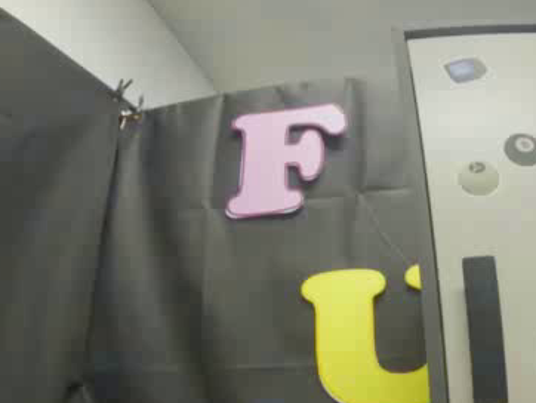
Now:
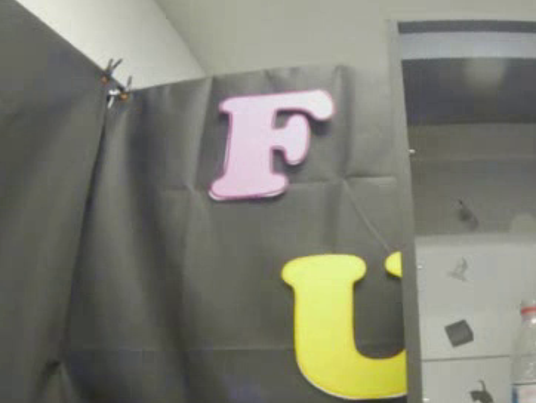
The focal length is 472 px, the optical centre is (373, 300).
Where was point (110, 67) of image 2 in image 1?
[120, 87]
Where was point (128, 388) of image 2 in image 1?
out of view
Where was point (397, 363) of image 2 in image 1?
[420, 376]
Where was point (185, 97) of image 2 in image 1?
[198, 115]
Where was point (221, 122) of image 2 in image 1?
[234, 139]
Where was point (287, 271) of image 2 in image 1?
[307, 287]
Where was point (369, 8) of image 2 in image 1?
[377, 22]
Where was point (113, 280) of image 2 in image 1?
[132, 300]
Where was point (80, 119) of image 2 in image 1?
[93, 140]
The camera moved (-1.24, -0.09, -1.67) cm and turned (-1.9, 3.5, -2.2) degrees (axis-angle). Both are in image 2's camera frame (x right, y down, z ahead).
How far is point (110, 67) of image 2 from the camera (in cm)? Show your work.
Match in image 1: (120, 87)
Lens distortion: too large to triangulate
Estimated depth ~ 107.0 cm
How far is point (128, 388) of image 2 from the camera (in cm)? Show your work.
Match in image 1: out of view, so can't triangulate
Estimated depth ~ 82.5 cm
